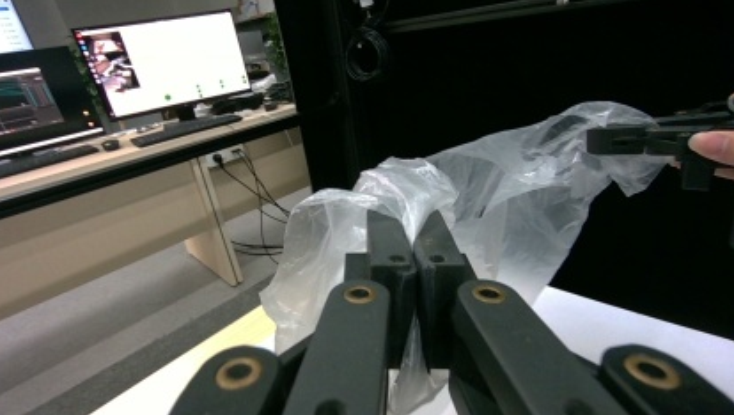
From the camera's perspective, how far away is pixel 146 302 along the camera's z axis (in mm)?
1858

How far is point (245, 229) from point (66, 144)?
92.3 centimetres

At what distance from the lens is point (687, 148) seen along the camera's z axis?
282 mm

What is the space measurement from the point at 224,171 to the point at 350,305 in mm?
1731

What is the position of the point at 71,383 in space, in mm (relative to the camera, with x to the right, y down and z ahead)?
(-1106, 661, 1428)

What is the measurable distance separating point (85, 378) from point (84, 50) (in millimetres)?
1273

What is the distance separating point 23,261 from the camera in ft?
4.201

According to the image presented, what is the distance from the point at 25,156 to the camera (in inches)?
59.50

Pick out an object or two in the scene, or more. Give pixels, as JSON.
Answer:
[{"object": "film", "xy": [490, 195]}]

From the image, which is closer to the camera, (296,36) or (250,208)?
(296,36)

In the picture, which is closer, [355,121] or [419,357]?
[419,357]

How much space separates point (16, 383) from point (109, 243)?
0.644 m

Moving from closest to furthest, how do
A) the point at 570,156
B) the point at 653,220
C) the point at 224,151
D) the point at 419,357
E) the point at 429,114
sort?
the point at 419,357 → the point at 570,156 → the point at 653,220 → the point at 429,114 → the point at 224,151

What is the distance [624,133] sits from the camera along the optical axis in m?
0.311

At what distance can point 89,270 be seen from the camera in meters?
1.430

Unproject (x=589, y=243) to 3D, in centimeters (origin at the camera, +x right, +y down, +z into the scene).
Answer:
(61.1, 10.0, 104.9)

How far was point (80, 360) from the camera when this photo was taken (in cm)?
154.1

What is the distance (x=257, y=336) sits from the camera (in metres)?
0.564
